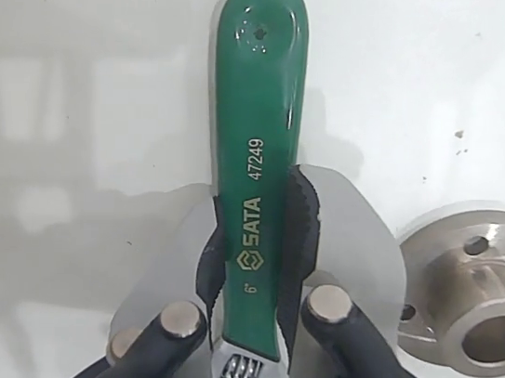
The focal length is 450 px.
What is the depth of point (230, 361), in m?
0.14
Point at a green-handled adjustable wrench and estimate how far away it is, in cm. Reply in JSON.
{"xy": [262, 33], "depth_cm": 10.0}
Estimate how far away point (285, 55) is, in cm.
10.1
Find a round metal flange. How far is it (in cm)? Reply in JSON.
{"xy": [489, 282], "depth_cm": 11.7}
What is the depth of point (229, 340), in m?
0.14
